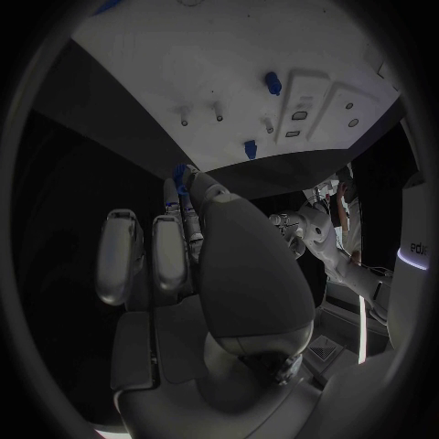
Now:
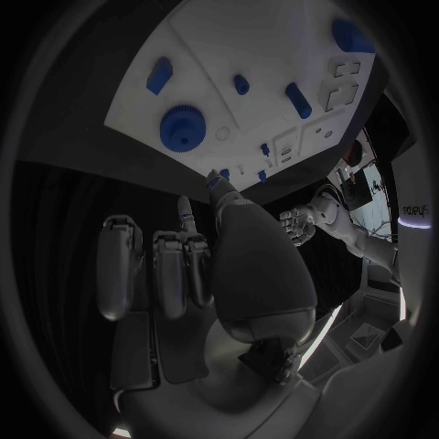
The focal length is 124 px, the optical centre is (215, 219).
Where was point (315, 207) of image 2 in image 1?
[309, 218]
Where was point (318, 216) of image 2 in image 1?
[310, 230]
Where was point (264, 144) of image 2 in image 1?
[273, 74]
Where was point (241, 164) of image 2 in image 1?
[221, 104]
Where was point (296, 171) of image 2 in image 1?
[290, 166]
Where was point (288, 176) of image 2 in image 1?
[278, 169]
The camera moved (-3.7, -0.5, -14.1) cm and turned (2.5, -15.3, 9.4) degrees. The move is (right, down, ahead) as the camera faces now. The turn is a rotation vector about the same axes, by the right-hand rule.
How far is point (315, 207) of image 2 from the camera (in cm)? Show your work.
Same point in image 1: (309, 218)
Lens distortion: too large to triangulate
Depth ≈ 36.0 cm
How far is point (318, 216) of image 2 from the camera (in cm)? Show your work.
Same point in image 1: (310, 230)
Lens distortion: too large to triangulate
Depth ≈ 34.9 cm
